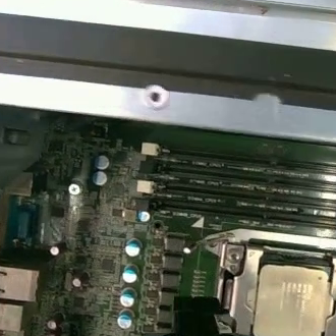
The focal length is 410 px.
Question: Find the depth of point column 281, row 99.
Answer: 0.08 m.

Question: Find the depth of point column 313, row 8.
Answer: 0.26 m.

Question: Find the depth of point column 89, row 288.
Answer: 0.24 m.

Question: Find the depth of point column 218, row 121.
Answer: 0.08 m.

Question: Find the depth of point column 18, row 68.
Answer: 0.08 m.

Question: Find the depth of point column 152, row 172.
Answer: 0.22 m.

